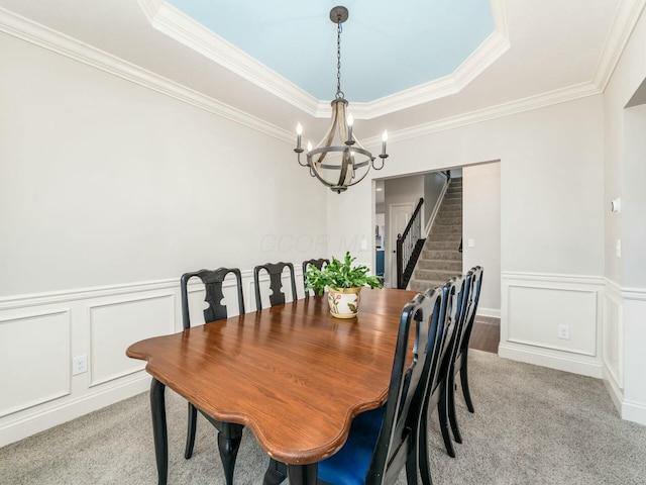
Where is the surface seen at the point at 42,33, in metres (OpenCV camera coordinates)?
(-1.79, -1.33, 1.90)

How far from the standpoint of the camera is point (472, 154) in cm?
318

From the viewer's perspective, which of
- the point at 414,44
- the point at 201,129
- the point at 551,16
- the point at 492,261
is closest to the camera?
the point at 551,16

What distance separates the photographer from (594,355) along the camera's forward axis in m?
2.59

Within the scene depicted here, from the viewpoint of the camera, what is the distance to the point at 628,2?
167cm

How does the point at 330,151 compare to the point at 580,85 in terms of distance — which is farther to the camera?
the point at 580,85

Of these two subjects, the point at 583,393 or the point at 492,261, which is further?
the point at 492,261

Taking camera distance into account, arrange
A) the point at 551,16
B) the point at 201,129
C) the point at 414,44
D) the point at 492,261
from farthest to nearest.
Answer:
1. the point at 492,261
2. the point at 201,129
3. the point at 414,44
4. the point at 551,16

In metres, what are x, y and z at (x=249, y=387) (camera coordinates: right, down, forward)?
(-0.25, 0.49, 1.01)

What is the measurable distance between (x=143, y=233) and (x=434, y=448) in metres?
2.54

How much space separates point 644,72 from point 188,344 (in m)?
2.82

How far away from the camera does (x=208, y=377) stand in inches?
42.4

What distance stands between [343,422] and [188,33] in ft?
8.13

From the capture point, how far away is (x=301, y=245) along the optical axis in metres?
3.88

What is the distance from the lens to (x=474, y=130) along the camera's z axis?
3164mm

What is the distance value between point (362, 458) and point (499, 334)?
340 centimetres

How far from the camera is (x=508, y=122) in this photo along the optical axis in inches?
117

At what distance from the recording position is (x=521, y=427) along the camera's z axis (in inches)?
74.1

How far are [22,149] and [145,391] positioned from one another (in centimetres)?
193

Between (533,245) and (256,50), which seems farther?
(533,245)

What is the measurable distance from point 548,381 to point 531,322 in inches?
21.9

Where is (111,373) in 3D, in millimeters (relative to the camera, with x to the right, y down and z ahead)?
(-1588, 981, 2232)

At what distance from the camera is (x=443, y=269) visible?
5.75m
